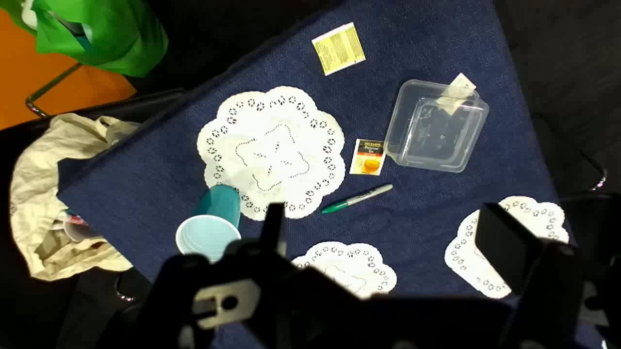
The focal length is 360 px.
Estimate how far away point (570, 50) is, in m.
1.36
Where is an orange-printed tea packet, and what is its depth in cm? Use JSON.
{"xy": [368, 157], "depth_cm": 61.0}
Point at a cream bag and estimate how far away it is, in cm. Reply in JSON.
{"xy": [41, 189], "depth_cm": 72.8}
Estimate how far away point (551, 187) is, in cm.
66.4
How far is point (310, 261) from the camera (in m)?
0.70
